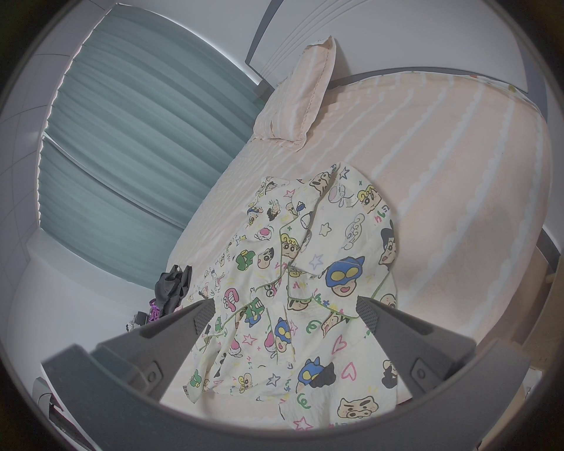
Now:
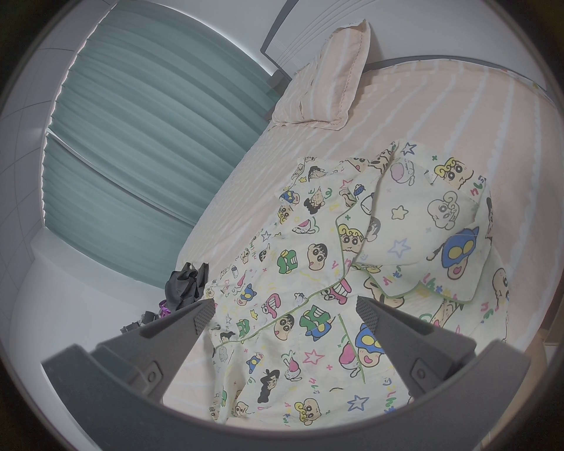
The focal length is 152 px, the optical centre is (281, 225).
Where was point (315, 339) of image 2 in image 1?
[250, 325]
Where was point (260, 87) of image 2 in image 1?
[247, 96]
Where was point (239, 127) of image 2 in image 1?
[226, 135]
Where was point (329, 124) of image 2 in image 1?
[292, 143]
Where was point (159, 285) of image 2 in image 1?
[149, 286]
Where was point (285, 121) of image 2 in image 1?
[262, 136]
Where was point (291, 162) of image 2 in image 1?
[258, 179]
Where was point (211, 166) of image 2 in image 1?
[199, 172]
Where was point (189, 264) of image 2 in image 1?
[176, 266]
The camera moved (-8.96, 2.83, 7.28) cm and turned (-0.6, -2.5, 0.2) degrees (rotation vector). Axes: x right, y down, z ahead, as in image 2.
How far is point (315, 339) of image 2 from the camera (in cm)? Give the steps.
In image 1: (250, 325)
Lens distortion: too large to triangulate
Estimated depth ≈ 17.1 cm
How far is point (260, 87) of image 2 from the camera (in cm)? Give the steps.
In image 1: (247, 96)
Lens distortion: too large to triangulate
Estimated depth ≈ 113.3 cm
